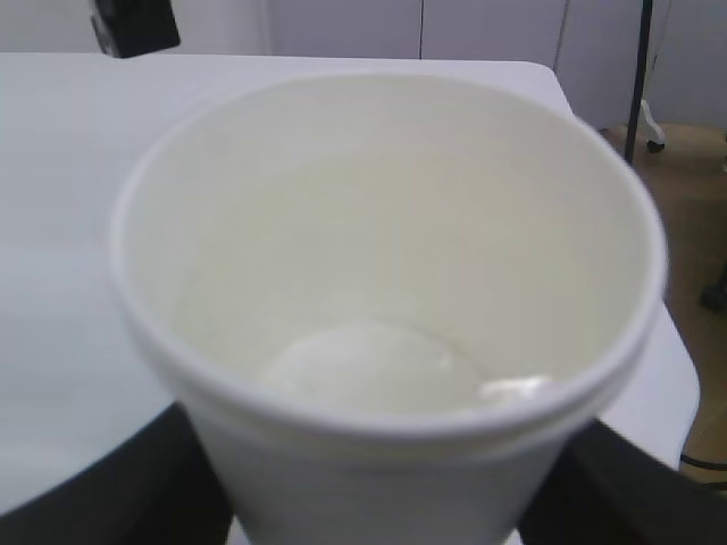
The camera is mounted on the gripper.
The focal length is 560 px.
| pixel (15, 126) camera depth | 1.2 ft |
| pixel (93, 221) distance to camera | 0.9 ft |
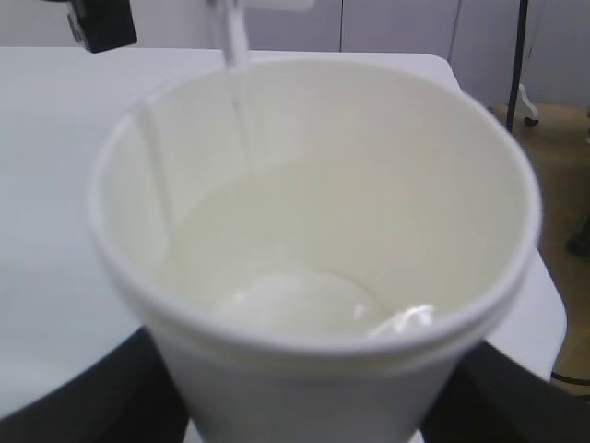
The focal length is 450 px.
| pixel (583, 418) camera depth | 0.2 ft |
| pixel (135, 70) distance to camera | 1.4 ft |
